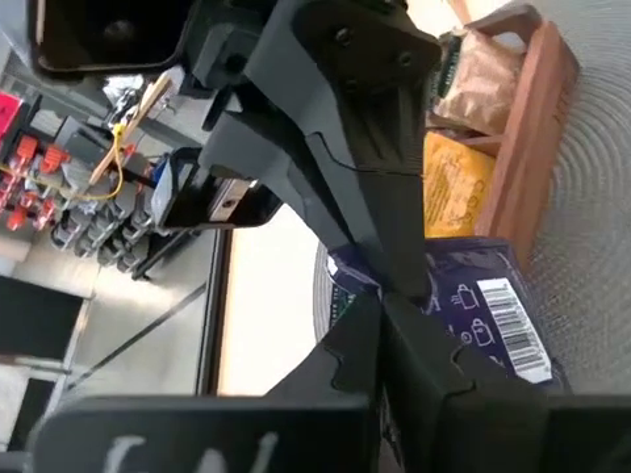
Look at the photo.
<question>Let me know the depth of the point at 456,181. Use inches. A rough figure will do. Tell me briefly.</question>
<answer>Close to 10 inches.</answer>
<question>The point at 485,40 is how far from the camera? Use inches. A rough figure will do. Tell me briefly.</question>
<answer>Roughly 10 inches from the viewpoint.</answer>
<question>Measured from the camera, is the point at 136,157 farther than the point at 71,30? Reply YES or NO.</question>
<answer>YES.</answer>
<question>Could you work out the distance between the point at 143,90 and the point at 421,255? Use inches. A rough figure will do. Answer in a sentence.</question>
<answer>I'd say 97 inches.</answer>
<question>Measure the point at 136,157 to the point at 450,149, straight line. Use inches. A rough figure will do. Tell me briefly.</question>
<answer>124 inches</answer>
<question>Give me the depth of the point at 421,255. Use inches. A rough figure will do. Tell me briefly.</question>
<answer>Depth: 5 inches.</answer>
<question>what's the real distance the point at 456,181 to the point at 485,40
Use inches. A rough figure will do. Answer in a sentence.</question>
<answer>That's roughly 4 inches.</answer>
